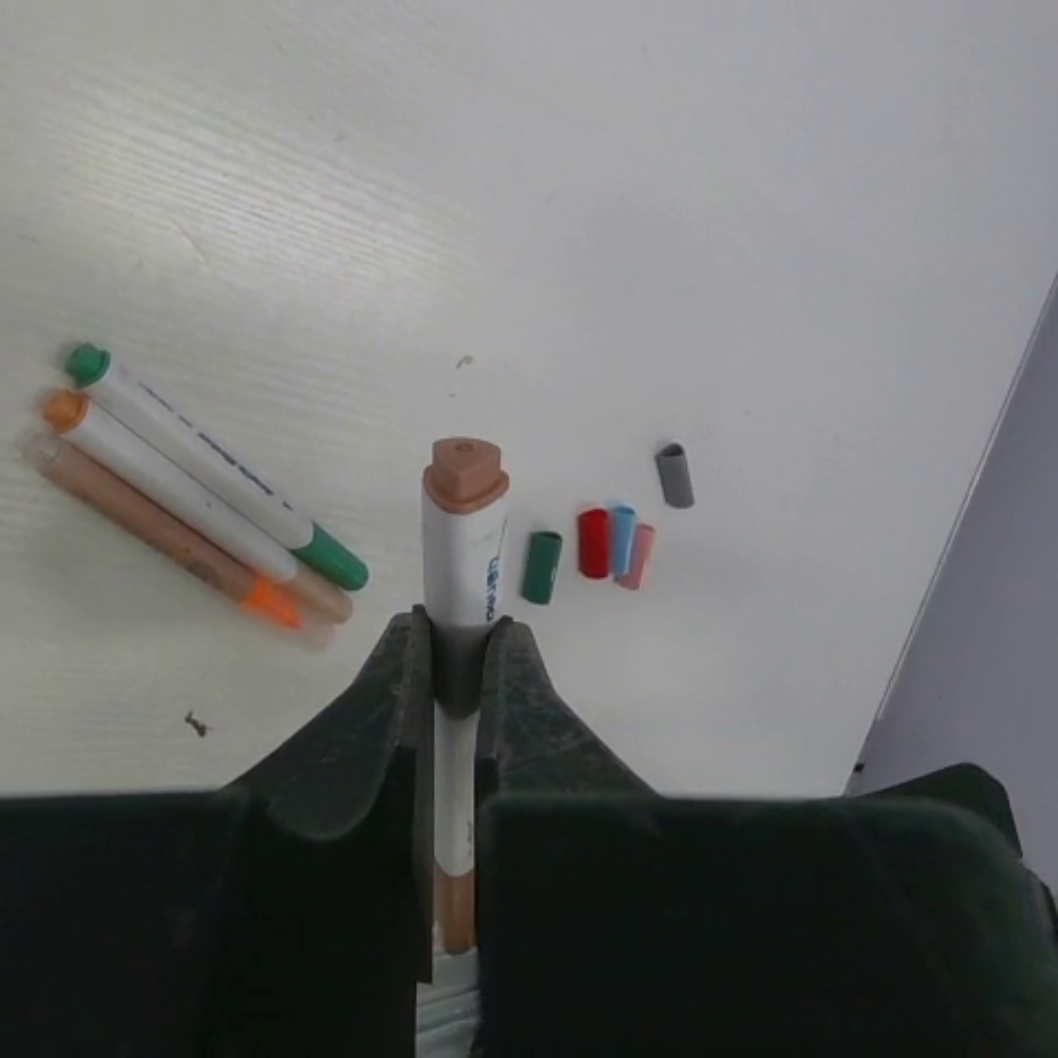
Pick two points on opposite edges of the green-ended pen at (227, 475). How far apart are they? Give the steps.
Real span: about 12.1 cm
Edges: (71, 353), (364, 583)
Span in pixels = sqrt((364 - 71)^2 + (583 - 353)^2) = 372 px
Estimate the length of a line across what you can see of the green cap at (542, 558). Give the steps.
Real span: about 3.2 cm
Edges: (535, 603), (547, 531)
Span in pixels = sqrt((547 - 535)^2 + (603 - 531)^2) = 73 px
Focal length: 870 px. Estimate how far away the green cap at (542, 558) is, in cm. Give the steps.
Depth = focal length * real span / span in pixels = 870 * 3.2 / 73 = 38.1 cm
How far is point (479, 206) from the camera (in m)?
0.297
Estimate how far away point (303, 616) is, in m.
0.302
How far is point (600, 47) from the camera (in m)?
0.305
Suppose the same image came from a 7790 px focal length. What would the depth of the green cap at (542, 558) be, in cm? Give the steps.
Depth = focal length * real span / span in pixels = 7790 * 3.2 / 73 = 341.5 cm
